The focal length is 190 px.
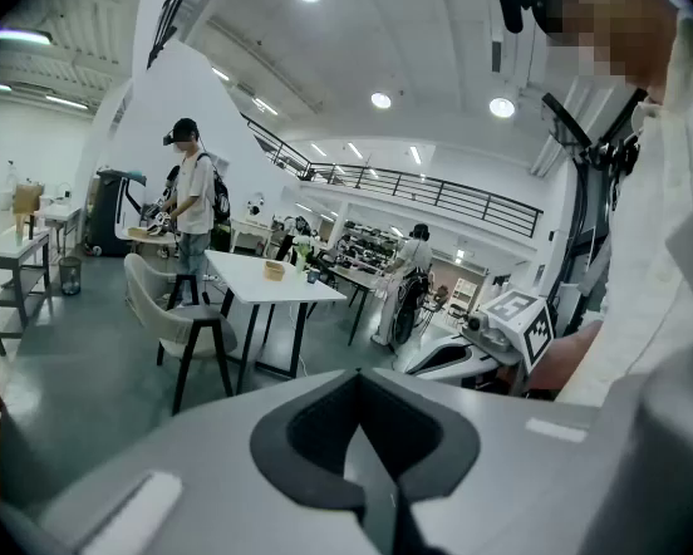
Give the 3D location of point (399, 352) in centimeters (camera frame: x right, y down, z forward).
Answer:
(69.6, 99.0, 233.7)

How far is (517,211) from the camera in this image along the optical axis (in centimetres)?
350.6

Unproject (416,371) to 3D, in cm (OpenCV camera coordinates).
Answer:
(8.4, 11.5, 20.9)

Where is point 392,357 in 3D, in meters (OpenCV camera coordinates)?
(0.546, 0.967, 2.141)

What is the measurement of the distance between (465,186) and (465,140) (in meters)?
1.313

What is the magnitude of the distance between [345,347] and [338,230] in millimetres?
4441

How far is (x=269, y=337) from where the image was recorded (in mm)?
1718

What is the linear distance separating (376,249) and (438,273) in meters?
2.661

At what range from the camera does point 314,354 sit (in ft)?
5.589

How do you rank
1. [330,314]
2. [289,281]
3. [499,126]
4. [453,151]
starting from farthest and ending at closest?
1. [453,151]
2. [499,126]
3. [330,314]
4. [289,281]

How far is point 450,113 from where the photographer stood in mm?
3684

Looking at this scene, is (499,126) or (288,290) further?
(499,126)

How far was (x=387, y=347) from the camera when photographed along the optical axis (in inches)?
92.70

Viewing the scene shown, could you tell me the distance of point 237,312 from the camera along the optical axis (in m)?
1.915

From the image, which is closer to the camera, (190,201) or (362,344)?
(190,201)

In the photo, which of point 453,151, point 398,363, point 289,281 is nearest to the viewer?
point 289,281

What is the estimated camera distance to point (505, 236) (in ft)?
11.323

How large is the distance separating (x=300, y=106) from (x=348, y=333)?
279.44 inches

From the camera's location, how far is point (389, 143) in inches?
199.61

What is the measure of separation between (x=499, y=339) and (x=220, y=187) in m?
1.972

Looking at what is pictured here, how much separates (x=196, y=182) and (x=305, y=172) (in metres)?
5.907

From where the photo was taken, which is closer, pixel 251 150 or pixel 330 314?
pixel 330 314

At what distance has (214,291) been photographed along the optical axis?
2084mm
